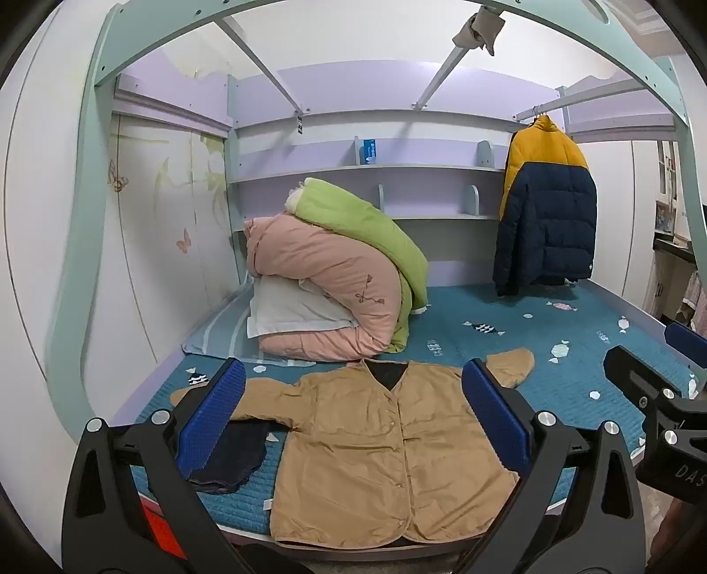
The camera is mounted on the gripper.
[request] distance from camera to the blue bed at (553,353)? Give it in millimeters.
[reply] 750 mm
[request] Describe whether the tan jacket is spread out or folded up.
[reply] spread out flat
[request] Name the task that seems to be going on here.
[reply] folding a jacket on a bed
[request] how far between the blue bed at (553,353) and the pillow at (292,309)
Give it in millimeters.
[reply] 919 mm
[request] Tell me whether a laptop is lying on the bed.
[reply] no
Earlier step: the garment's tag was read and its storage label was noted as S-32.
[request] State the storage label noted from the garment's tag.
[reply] S-32
